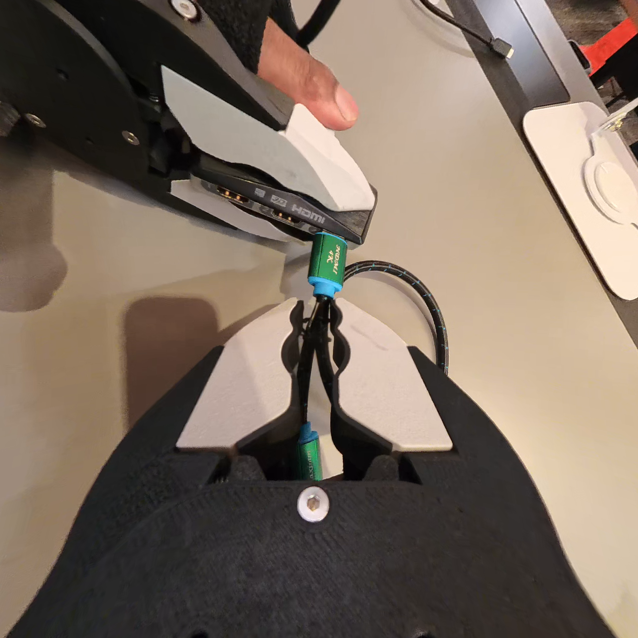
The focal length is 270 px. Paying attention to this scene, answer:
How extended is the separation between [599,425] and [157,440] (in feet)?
1.085

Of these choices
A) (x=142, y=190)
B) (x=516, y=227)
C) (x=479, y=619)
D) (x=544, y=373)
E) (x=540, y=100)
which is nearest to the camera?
(x=479, y=619)

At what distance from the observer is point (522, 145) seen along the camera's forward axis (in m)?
0.282

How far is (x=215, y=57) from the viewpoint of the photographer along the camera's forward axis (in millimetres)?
77

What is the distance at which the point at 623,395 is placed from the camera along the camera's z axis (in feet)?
0.805

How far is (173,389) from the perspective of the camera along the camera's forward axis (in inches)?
3.10

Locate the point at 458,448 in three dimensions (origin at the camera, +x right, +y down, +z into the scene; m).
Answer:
(0.033, 0.031, 0.063)

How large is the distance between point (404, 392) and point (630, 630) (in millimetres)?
312

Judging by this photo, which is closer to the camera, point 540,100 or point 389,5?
point 389,5

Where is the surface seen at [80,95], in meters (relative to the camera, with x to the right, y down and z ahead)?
(-0.084, -0.079, 0.094)

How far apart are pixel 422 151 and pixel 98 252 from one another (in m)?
0.259

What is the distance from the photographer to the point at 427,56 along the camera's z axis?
0.880 feet

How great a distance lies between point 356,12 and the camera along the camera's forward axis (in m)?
0.252

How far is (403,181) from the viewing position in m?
0.226

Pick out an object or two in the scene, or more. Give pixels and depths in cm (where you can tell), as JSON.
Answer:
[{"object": "green plug", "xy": [327, 262], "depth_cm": 13.6}, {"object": "hub", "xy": [345, 221], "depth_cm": 13.2}, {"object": "grey strip", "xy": [517, 65], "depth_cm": 31.1}, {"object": "black braided cable", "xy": [438, 328]}]

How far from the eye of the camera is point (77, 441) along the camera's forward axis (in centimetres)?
13.1

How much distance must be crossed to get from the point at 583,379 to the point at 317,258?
10.54 inches

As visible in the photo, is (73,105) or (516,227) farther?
(516,227)
